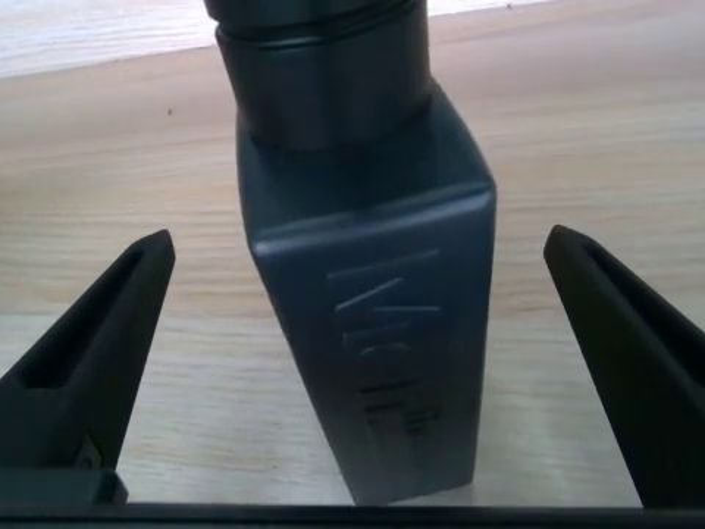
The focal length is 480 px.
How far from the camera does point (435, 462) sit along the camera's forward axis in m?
0.111

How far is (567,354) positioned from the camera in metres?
0.149

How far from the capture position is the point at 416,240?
6.2 centimetres

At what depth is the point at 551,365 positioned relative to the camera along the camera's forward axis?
147 millimetres

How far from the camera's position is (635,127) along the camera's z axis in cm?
22.6

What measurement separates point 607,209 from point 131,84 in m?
0.356

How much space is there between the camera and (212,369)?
16.4cm

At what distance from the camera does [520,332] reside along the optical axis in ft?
0.517

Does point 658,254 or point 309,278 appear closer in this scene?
point 309,278

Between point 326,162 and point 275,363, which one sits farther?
point 275,363

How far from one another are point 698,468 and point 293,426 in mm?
101

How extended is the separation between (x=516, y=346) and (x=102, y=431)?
122 millimetres

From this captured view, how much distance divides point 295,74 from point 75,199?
0.252m

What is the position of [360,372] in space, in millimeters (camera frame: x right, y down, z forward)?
(1, 18, 80)

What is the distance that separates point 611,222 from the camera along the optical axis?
0.186 m

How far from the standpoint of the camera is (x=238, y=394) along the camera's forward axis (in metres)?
0.155

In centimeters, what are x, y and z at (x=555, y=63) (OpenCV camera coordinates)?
(11.9, -11.7, 28.2)

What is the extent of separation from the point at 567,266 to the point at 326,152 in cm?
6.8

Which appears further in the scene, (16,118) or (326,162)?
(16,118)

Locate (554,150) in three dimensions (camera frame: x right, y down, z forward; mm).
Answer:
(93, -52, 223)

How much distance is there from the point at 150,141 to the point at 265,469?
23.6 cm

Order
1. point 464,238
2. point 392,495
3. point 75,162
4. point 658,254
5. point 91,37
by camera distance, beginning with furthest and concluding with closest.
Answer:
point 91,37
point 75,162
point 658,254
point 392,495
point 464,238

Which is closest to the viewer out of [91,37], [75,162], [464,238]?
[464,238]
